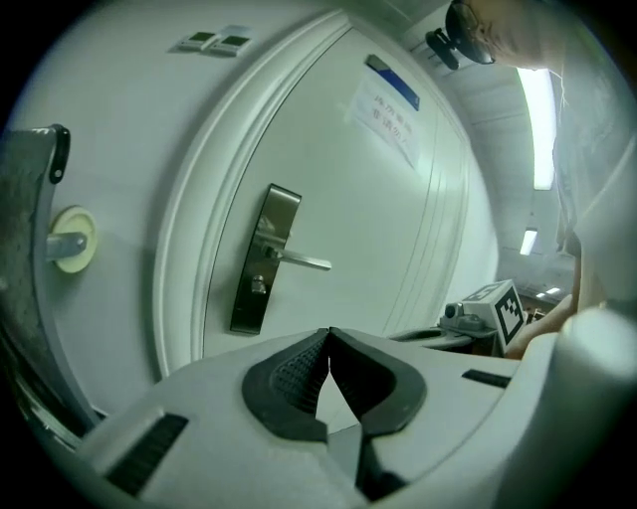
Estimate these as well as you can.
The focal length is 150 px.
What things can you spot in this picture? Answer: I can see a door with a metal handle, a paper notice, wall switches, a black gripper, ceiling lights and part of a person.
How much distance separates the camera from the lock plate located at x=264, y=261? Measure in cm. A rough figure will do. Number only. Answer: 30
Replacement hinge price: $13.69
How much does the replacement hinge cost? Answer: The replacement hinge costs $13.69.
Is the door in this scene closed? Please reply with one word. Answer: Yes
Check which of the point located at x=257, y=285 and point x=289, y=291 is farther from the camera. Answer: point x=289, y=291
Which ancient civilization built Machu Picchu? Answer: The Inca
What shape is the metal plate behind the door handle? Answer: It is a tall, narrow rectangle.
